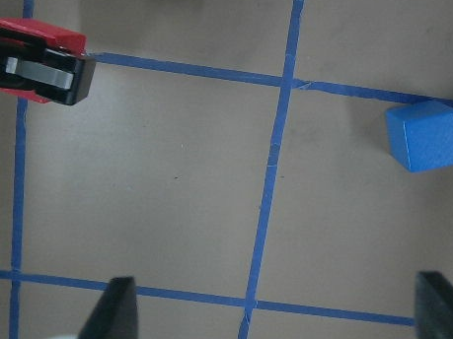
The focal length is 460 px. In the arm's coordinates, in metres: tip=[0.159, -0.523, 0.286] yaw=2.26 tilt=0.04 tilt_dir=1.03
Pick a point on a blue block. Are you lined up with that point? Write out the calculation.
Blue block: pixel (424, 129)
Spot straight below the gripper: (247, 133)
Gap right in the image ≈ 0.152 m
Gap up in the image ≈ 0.010 m
Image right, in the arm's axes = (cos(yaw), sin(yaw)) = (cos(2.26), sin(2.26)) = (-0.636, 0.772)
Image up, in the arm's axes = (-sin(yaw), cos(yaw)) = (-0.772, -0.636)
Move = gap right × image right + gap up × image up = 0.152 × (-0.636, 0.772) + 0.010 × (-0.772, -0.636) = (-0.104, 0.111) m
Target = tip + move = (0.159, -0.523) + (-0.104, 0.111) = (0.055, -0.412) m
Distance to move = √((-0.104)² + 0.111²) = 0.152 m
Lined up (within 0.02 m)? 0.152 ≥ 0.02, so no
